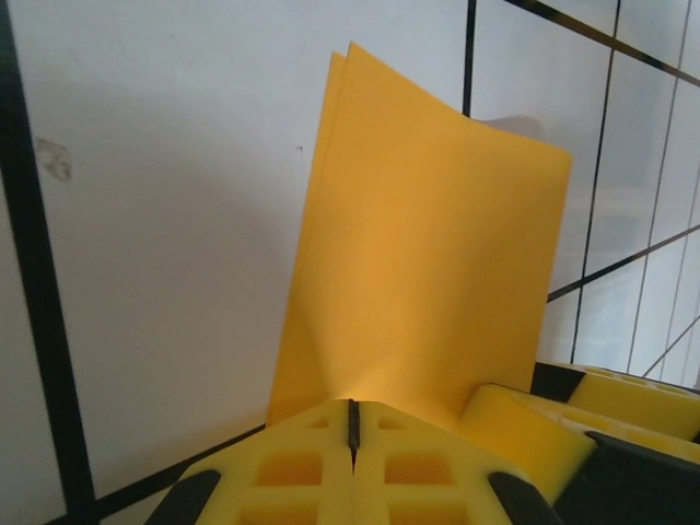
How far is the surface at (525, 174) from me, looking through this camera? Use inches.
5.4 inches
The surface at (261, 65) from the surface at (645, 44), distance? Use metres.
0.206 metres
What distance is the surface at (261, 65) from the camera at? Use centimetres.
7.6 centimetres
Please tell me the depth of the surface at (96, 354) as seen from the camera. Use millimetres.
66 millimetres
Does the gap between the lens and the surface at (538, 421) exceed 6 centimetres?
yep
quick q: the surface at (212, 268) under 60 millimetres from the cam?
nope
